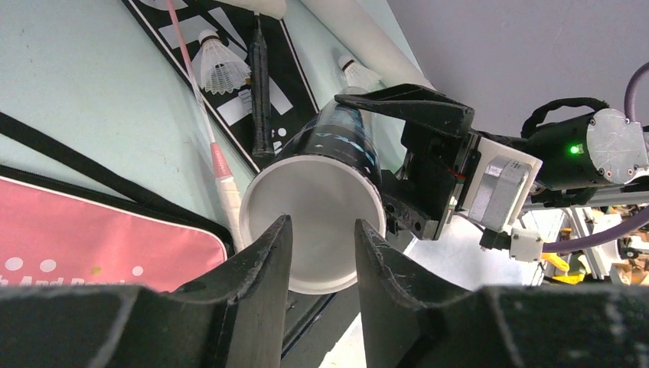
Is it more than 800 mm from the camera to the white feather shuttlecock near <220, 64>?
no
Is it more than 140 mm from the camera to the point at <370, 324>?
no
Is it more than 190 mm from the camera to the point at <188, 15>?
yes
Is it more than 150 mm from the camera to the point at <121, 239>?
yes
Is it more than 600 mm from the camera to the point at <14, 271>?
no
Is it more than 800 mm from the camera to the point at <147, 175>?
no
